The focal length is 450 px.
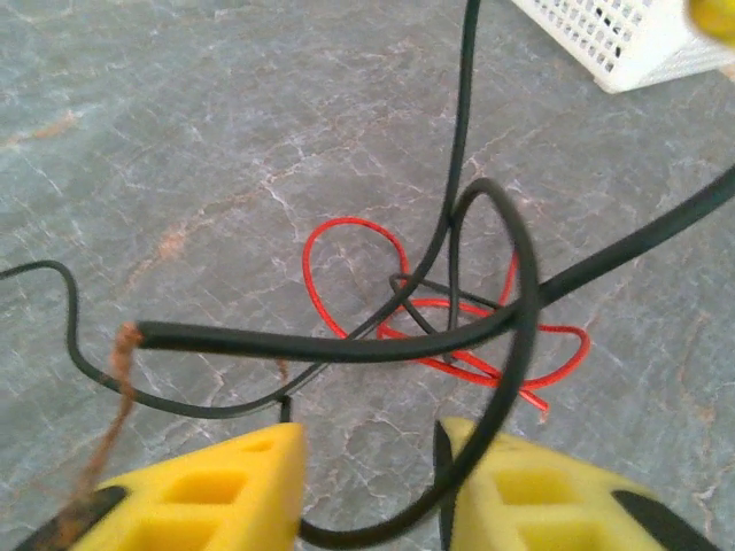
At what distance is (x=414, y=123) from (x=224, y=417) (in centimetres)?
22.5

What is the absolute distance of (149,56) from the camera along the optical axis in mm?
289

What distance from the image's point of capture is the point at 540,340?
23.7cm

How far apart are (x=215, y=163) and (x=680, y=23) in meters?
0.334

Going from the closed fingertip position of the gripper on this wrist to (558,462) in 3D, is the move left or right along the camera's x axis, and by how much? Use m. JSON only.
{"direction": "right", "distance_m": 0.030}

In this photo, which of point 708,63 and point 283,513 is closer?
point 283,513

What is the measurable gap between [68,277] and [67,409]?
60 mm

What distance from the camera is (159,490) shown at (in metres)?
0.067

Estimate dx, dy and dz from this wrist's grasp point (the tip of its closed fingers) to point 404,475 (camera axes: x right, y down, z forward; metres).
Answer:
(0.017, 0.048, 0.093)

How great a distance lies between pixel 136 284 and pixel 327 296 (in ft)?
0.290

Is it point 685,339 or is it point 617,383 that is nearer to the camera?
point 617,383

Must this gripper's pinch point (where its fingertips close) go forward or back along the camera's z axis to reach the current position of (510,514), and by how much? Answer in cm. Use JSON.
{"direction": "back", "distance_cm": 3.5}

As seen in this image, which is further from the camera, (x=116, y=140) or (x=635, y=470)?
(x=116, y=140)

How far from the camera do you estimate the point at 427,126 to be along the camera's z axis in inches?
12.23

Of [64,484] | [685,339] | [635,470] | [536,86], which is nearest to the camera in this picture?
[64,484]

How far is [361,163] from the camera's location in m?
0.278

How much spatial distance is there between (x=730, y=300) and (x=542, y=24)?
0.286m

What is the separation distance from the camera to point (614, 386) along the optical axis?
23.1cm

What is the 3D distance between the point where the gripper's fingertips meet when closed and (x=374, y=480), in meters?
0.101

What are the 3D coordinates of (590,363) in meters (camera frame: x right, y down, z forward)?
(0.120, 0.046, 0.236)

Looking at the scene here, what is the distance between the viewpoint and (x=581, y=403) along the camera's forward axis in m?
0.221

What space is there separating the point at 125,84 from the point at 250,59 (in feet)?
0.274

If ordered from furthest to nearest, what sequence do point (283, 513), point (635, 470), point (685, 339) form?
point (685, 339) → point (635, 470) → point (283, 513)

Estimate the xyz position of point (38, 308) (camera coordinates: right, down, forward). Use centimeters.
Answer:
(-13.8, 1.3, 19.0)

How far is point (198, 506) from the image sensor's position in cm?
6.1

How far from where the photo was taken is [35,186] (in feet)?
0.725

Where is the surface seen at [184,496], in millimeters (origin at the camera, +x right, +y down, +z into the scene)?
(-28, 35, 72)
